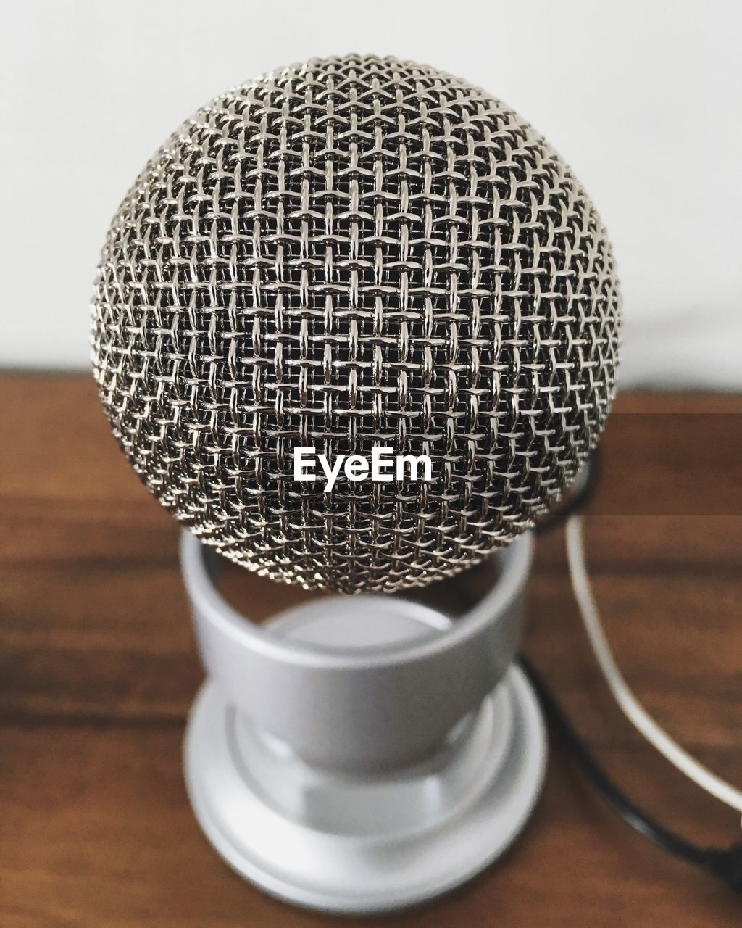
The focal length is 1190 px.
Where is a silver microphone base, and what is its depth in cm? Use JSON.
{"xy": [365, 811], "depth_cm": 37.7}
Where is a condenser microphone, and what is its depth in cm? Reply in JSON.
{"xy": [359, 451], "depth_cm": 27.4}
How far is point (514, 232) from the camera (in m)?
0.274
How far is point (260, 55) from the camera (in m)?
0.466
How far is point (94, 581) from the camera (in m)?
0.467
